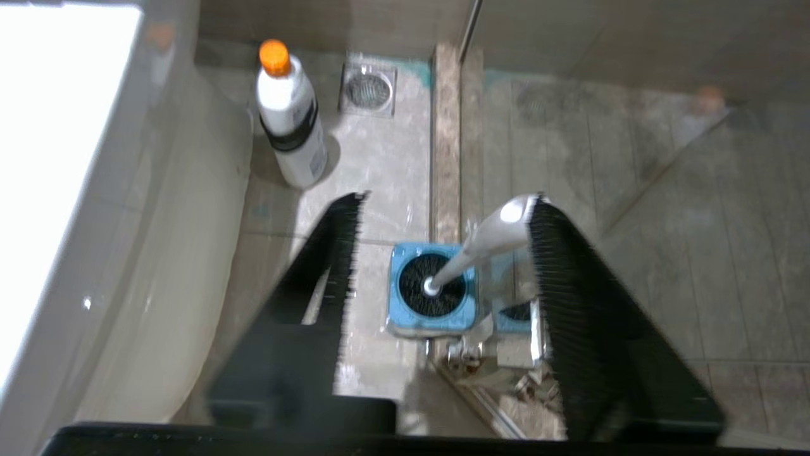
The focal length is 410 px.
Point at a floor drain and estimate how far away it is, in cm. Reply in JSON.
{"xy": [369, 80], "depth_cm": 77.1}
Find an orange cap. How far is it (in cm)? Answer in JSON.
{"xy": [274, 56], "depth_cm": 44.4}
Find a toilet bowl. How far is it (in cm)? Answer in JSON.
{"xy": [128, 137], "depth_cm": 27.0}
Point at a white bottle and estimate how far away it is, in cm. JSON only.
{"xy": [285, 94], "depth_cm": 47.4}
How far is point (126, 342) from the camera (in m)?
0.36
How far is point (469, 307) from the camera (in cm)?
48.4
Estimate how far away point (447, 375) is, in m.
0.59
